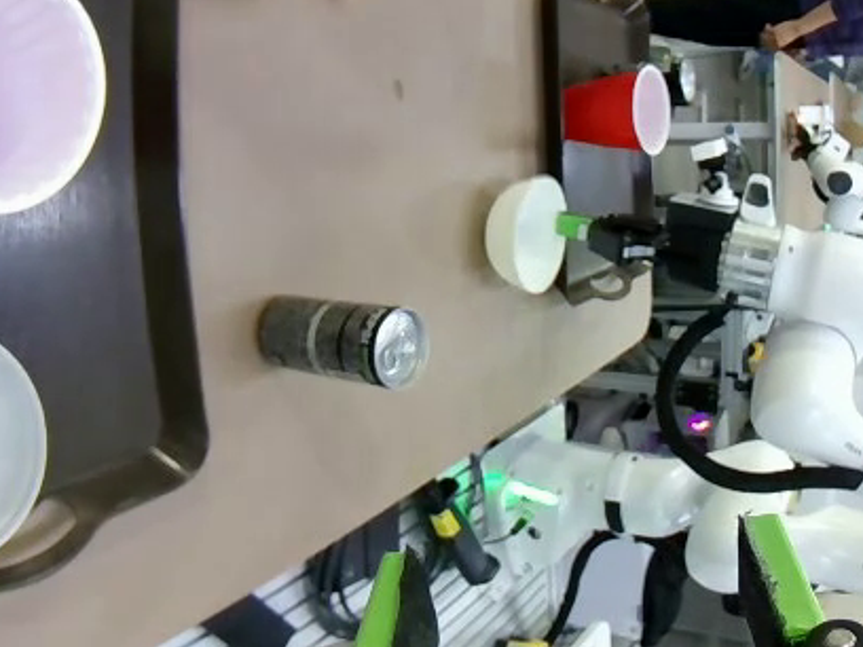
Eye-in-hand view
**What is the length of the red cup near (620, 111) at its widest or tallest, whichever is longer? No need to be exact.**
~6 inches

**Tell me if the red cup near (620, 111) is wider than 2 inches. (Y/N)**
Y

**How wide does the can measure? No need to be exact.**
~2 inches

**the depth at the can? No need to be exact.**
~20 inches

